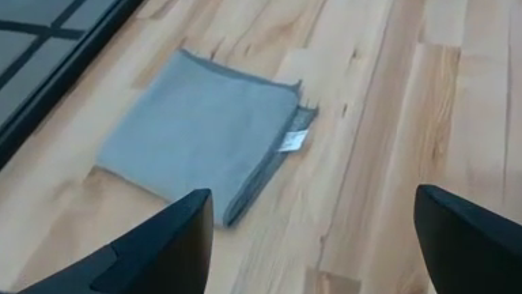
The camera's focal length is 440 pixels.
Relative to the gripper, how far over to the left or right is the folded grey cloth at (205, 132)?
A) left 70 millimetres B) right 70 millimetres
A)
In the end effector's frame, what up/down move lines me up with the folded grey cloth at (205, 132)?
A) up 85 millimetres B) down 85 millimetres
B)
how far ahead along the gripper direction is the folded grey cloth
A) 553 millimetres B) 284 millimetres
B)
